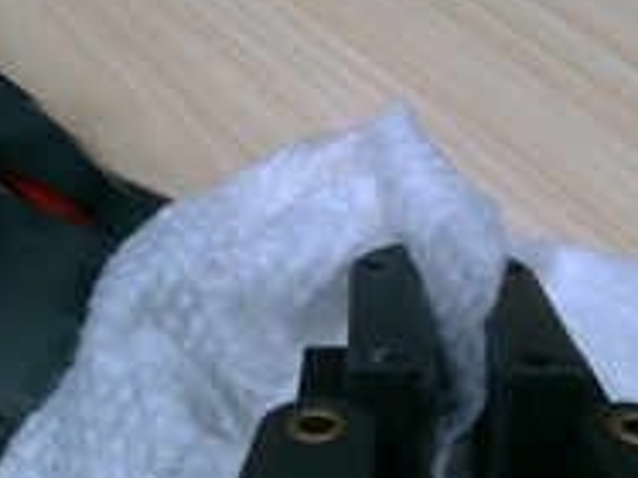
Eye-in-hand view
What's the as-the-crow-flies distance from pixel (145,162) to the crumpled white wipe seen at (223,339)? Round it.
roughly 10 centimetres

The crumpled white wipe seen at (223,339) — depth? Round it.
I'd estimate 10 centimetres.

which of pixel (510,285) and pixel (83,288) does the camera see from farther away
Farther: pixel (83,288)

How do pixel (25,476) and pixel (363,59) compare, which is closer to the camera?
Pixel (25,476).

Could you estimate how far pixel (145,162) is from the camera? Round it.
Close to 18 centimetres.

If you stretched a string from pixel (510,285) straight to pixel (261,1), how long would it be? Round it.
About 15 centimetres, straight-line.

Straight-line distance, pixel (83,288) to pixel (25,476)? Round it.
About 4 centimetres, straight-line.

